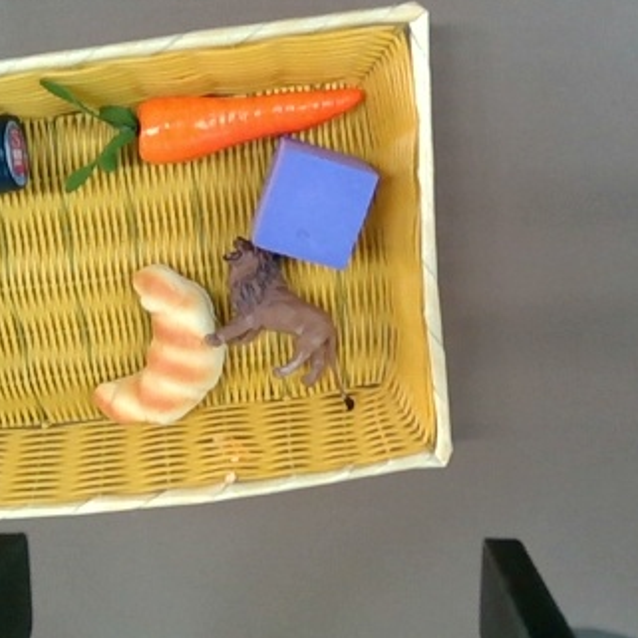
required vertical end effector shift to the toy carrot, wrist frame = Up by 113 millimetres
the purple block separation from fingertips = 311 millimetres
the toy carrot left/right of gripper = Left
the striped croissant toy L-R distance from jaws = Left by 73 millimetres
the toy carrot along-axis distance ahead of gripper = 317 millimetres
